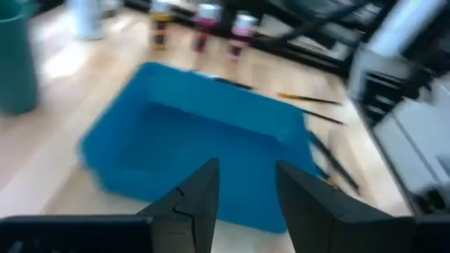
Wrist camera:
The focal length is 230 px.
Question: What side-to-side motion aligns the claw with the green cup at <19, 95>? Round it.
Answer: 26 centimeters left, approximately.

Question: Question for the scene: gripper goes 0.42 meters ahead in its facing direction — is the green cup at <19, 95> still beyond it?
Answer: no

